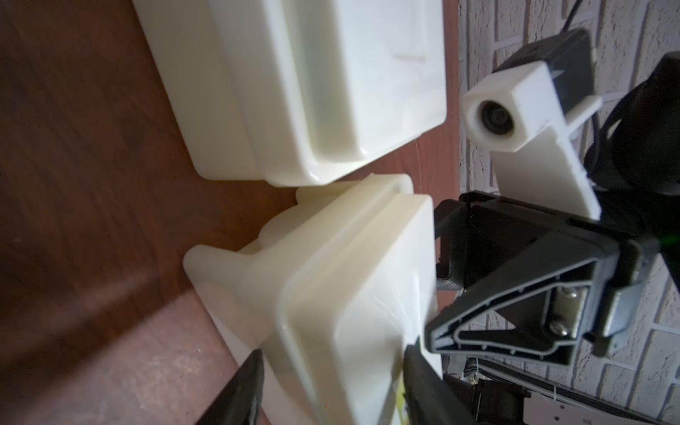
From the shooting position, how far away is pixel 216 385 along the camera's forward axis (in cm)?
10.9

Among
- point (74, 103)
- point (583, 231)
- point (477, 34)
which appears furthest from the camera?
point (477, 34)

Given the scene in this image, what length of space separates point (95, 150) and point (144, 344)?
0.06m

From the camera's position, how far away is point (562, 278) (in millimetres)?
109

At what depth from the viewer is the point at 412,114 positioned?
0.253ft

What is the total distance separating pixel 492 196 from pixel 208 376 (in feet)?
0.64

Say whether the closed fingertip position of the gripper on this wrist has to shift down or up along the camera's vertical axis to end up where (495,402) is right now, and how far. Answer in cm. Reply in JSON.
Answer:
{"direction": "down", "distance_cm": 23.0}

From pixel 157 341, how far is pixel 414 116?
12.0cm

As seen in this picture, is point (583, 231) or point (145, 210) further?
point (583, 231)

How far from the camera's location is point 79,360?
0.243ft

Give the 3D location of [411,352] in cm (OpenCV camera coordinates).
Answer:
(2.8, 4.7, 8.7)

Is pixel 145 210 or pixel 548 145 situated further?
pixel 548 145

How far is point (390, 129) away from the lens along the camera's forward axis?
67mm

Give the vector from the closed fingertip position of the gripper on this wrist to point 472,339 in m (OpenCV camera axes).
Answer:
(0.068, 0.007, 0.023)

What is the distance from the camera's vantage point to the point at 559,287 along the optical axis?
0.362 feet

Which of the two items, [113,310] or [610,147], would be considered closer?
[113,310]

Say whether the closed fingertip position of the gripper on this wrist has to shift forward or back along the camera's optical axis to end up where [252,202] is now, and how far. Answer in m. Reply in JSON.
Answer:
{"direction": "forward", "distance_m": 0.019}

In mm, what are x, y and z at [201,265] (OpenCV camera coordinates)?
(-49, 17, 87)

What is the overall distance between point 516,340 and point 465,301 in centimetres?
4.0

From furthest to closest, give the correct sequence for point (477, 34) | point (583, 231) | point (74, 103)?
point (477, 34) > point (583, 231) > point (74, 103)

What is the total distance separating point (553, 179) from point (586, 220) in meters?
0.02

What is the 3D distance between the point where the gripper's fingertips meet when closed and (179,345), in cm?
6.3

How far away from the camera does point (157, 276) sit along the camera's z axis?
0.09 m

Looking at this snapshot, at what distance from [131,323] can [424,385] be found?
9.9cm

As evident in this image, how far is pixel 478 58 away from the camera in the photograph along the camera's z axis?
1.683 feet

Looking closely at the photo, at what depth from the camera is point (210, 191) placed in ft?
0.33

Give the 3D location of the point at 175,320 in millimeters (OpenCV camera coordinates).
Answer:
(-63, 38, 94)
